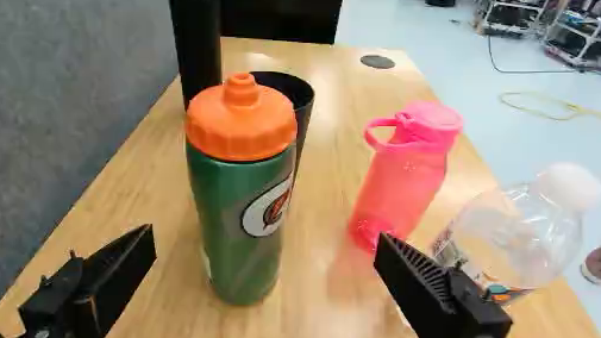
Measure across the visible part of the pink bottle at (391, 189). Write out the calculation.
Real size ≈ 17.4 cm
Edge pixels: (369, 252), (423, 100)
Size in the image = √((423 - 369)² + (252 - 100)²) = 161 px
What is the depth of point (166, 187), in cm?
40.3
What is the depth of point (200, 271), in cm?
31.2
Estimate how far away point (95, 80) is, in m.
0.426
